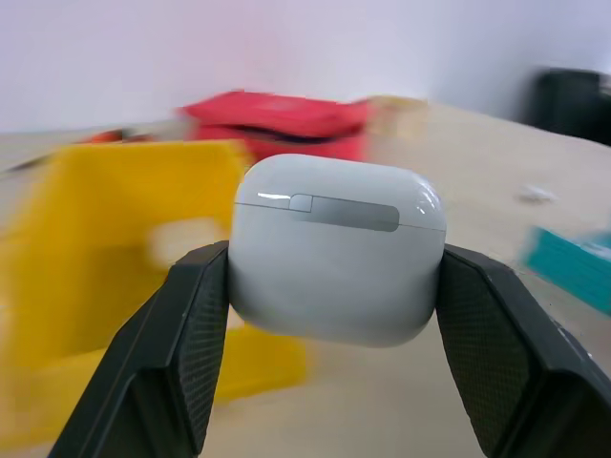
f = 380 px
the case at (334, 249) grip opening = 4.9 cm
the case at (334, 249) distance from lens = 8.6 cm
